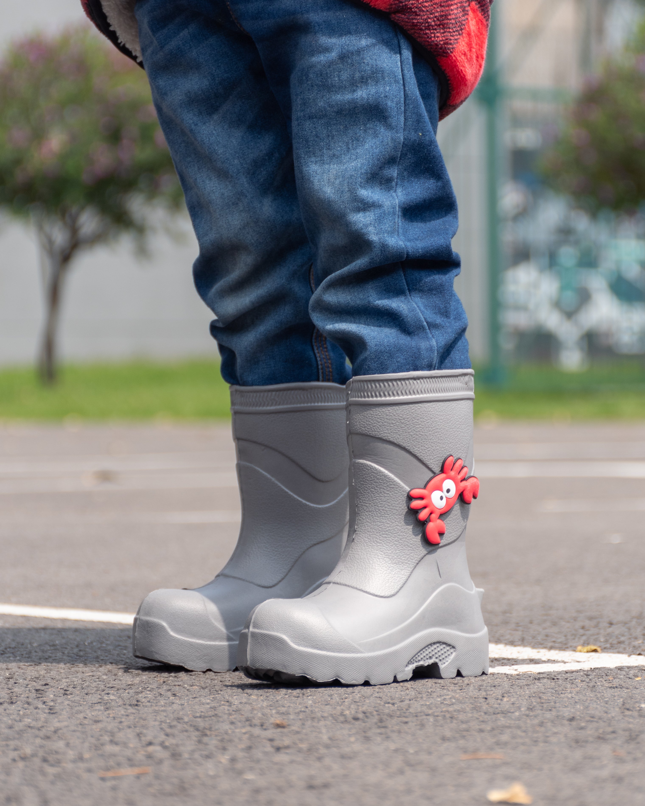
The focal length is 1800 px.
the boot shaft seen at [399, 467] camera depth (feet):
4.2
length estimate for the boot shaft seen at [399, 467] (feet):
0.5
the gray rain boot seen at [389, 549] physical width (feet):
0.3
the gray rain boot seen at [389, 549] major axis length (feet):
0.8
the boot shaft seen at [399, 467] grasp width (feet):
0.3
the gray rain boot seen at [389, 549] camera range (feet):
4.2
